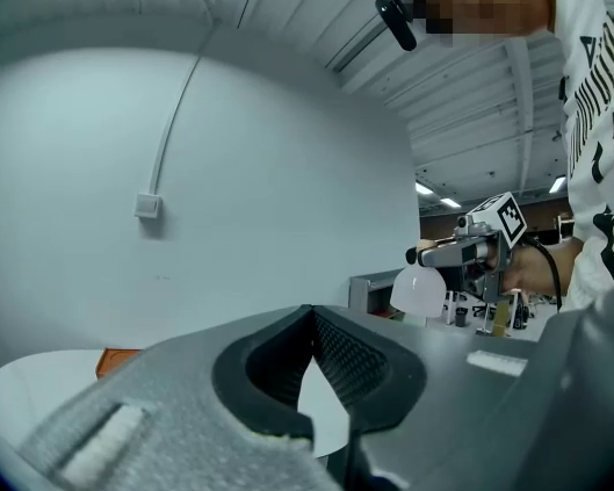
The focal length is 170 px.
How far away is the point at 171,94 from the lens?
1.655 ft

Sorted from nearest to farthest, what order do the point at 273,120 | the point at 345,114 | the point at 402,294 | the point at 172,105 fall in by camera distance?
the point at 402,294
the point at 172,105
the point at 273,120
the point at 345,114

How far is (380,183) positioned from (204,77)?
4.325ft

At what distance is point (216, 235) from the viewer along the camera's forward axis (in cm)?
68.5

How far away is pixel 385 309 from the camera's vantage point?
3.873 ft

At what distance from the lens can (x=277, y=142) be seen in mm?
799

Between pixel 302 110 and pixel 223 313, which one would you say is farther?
pixel 302 110

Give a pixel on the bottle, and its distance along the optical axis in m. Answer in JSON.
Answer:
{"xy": [421, 291], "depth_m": 0.219}

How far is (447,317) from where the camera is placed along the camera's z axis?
302.5 centimetres

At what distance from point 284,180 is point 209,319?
28.84 inches

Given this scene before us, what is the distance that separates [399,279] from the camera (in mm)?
247

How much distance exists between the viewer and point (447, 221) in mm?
4573

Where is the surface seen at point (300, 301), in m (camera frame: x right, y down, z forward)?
(-0.036, 0.290, 0.898)

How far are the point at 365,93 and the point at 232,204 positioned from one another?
150.5 centimetres

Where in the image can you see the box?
(114,360)

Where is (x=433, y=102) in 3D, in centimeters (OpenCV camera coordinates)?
(128.8, -139.1, 118.0)

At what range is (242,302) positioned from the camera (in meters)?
0.750

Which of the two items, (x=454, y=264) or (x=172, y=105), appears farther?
(x=172, y=105)

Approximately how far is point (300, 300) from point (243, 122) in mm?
940
